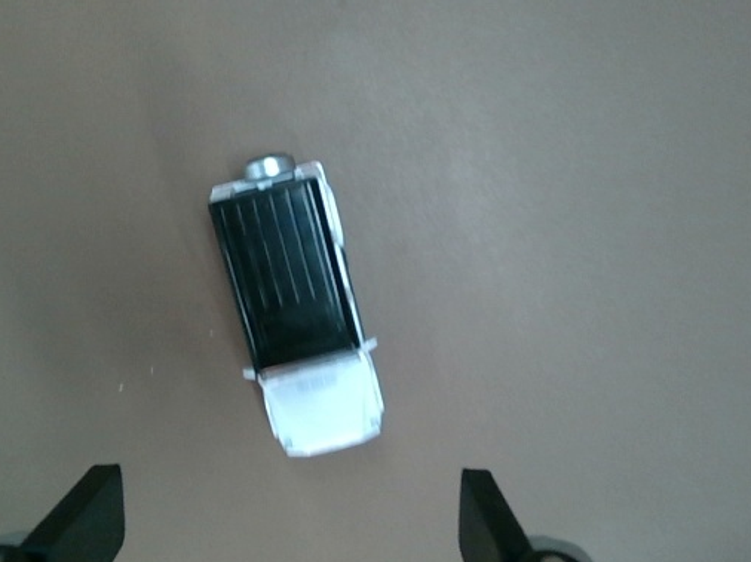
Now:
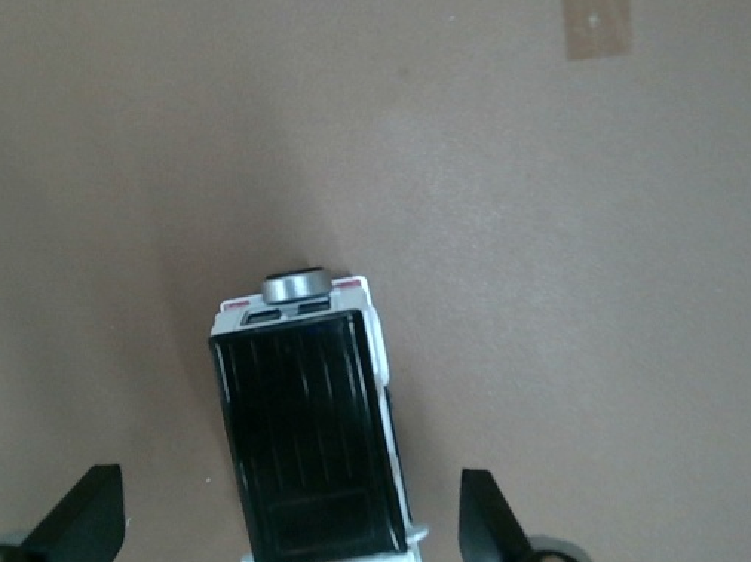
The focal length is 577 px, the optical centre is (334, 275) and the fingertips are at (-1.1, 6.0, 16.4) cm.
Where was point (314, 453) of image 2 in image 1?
[287, 281]
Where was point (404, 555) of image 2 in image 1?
[358, 353]
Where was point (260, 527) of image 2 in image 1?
[255, 338]
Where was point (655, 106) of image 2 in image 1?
[538, 20]
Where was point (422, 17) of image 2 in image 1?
out of view
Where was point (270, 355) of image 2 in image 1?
[252, 214]
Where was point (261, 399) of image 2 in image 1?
[248, 245]
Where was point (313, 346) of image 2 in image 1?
[284, 204]
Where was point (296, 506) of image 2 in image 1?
[278, 321]
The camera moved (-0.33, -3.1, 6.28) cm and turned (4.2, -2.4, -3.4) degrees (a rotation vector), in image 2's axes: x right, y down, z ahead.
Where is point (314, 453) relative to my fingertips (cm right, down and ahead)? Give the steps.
Same point in image 1: (287, 281)
Lens distortion: small
With the camera's turn undone = (287, 281) rotated by (-4.2, 2.4, 3.4) degrees = (310, 321)
Shift in y = 321 - 453 = -132 px
Pixels from centre = 321 - 275 = 46 px
Depth = (focal length · move down - pixels from centre · move ahead) / shift = (577 · (-3.1) - 46 · 6.28) / (-132) = (-1788.7 - 288.88) / (-132) = -2077.58 / (-132) = 15.7 cm
Right of the camera = (x - centre x) · depth / focal length = (314 - 334) · 15.7 / 577 = -0.5 cm
Down from the camera = (y - centre y) · depth / focal length = (453 - 275) · 15.7 / 577 = 4.8 cm
Offset = (right, down, depth) - fingertips = (-0.5, 4.8, 15.7) - (-1.1, 6.0, 16.4) = (0.6, -1.2, -0.7) cm
If I closed now, would that point be between the fingertips? maybe
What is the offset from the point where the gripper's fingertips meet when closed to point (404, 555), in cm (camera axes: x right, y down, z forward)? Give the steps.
Same point in image 1: (358, 353)
Lens distortion: small
With the camera's turn undone = (358, 353) rotated by (-4.2, 2.4, 3.4) degrees = (377, 399)
Shift in y = 399 - 555 = -156 px
Pixels from centre = 399 - 275 = 124 px
Depth = (focal length · move down - pixels from centre · move ahead) / shift = (577 · (-3.1) - 124 · 6.28) / (-156) = (-1788.7 - 778.72) / (-156) = -2567.42 / (-156) = 16.5 cm
Right of the camera = (x - centre x) · depth / focal length = (404 - 334) · 16.5 / 577 = 2.0 cm
Down from the camera = (y - centre y) · depth / focal length = (555 - 275) · 16.5 / 577 = 8.0 cm
Offset = (right, down, depth) - fingertips = (2.0, 8.0, 16.5) - (-1.1, 6.0, 16.4) = (3.1, 2.0, 0.1) cm
If I closed now, would that point be between the fingertips? no
